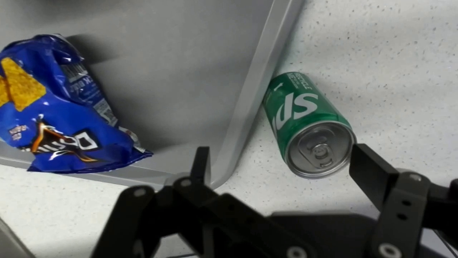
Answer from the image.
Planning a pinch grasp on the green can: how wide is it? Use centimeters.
5 cm
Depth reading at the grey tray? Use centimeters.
25 cm
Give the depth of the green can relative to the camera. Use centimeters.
19 cm
